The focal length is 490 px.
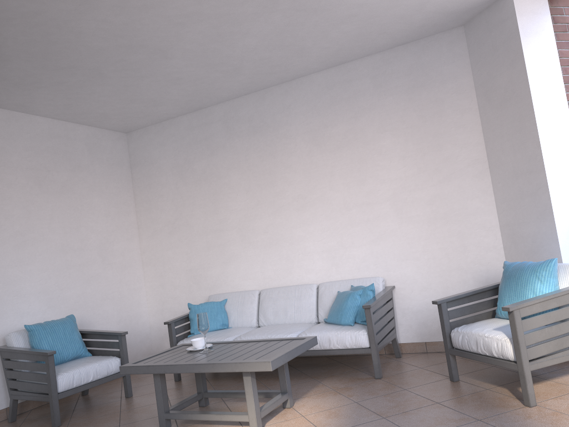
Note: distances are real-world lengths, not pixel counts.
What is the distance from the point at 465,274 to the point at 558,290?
4.30 ft

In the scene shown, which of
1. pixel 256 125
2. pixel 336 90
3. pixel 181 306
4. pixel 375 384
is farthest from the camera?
pixel 181 306

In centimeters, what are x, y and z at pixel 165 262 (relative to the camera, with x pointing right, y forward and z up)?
(-145, 600, -60)

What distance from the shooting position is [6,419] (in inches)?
173

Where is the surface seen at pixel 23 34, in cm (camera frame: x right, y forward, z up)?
(-185, 349, 127)

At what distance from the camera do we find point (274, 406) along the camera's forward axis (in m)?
3.36

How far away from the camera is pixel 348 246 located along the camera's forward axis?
16.2 ft

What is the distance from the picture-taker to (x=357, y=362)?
459 centimetres

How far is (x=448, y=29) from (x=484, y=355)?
2.89m

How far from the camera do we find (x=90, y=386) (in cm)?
421

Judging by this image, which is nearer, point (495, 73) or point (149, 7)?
point (149, 7)

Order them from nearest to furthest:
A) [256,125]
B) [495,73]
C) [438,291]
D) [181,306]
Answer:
1. [495,73]
2. [438,291]
3. [256,125]
4. [181,306]

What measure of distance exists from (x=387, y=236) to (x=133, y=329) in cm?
322

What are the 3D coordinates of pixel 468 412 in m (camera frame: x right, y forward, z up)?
(1.11, 2.98, -1.20)

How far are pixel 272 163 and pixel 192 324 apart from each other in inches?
74.7

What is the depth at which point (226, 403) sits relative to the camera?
12.8ft

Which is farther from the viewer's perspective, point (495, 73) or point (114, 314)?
point (114, 314)

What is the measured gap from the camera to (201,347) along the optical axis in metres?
3.81

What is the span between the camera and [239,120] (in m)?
5.53

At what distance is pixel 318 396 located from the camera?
372 cm

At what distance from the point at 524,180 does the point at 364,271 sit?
65.8 inches

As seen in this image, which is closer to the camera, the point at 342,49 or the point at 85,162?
the point at 342,49

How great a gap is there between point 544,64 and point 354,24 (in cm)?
155
